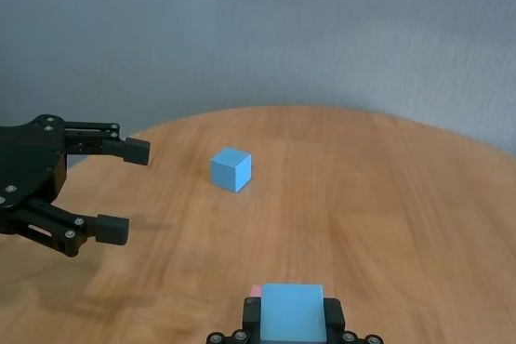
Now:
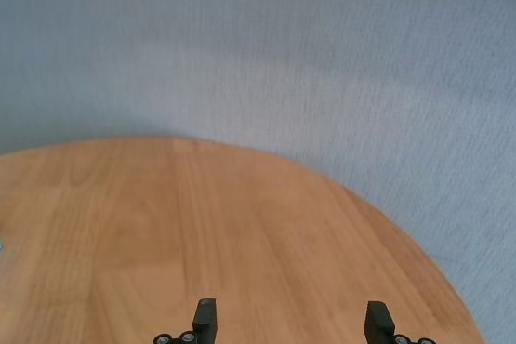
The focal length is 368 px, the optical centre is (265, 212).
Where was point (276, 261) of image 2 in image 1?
[497, 234]
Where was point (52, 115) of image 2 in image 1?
[259, 82]
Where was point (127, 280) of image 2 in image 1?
[360, 223]
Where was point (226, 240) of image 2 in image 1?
[443, 207]
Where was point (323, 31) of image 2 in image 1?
out of view
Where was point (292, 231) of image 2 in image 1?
[509, 211]
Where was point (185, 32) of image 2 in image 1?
[416, 11]
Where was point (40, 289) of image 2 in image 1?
[289, 216]
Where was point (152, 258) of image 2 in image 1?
[378, 210]
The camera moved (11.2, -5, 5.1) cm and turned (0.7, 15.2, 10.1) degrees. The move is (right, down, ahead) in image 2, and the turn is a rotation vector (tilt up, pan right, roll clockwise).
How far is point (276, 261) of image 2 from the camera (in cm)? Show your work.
Match in image 1: (497, 234)
Lens distortion: small
Without the rotation = (497, 234) rotated by (-0.7, -15.2, -10.1) degrees = (379, 207)
Shift in x = 379 - 276 = 103 px
Pixels from centre = 379 - 265 = 114 px
Depth = (focal length · move right - pixels from centre · move ahead) / shift = (368 · 11.2 - 114 · 5.1) / 103 = (4121.6 - 581.4) / 103 = 3540.2 / 103 = 34.4 cm
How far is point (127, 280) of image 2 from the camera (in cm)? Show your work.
Match in image 1: (360, 223)
Lens distortion: small
Without the rotation = (360, 223) rotated by (-0.7, -15.2, -10.1) degrees = (262, 219)
Shift in x = 262 - 127 = 135 px
Pixels from centre = 262 - 265 = -3 px
Depth = (focal length · move right - pixels from centre · move ahead) / shift = (368 · 11.2 - (-3) · 5.1) / 135 = (4121.6 - (-15.3)) / 135 = 4136.9 / 135 = 30.6 cm
